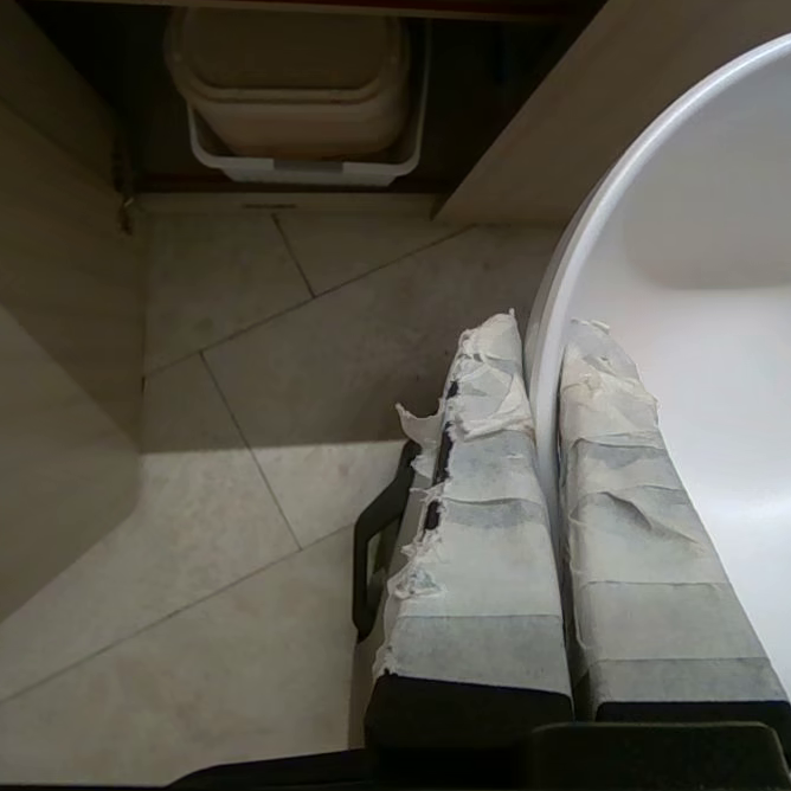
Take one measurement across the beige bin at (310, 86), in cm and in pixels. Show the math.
Real size: about 22.8 cm
Endpoints: (173, 80), (407, 91)
Apparent size = sqrt((407 - 173)^2 + (91 - 80)^2) = 234 px
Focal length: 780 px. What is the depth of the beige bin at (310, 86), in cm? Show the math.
Depth = focal length * real size / apparent size = 780 * 22.8 / 234 = 76.0 cm
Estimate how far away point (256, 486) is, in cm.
114.1
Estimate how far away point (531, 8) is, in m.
0.678
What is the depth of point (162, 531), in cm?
112.0
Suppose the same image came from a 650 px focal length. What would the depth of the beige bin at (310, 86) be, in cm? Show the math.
Depth = focal length * real size / apparent size = 650 * 22.8 / 234 = 63.3 cm
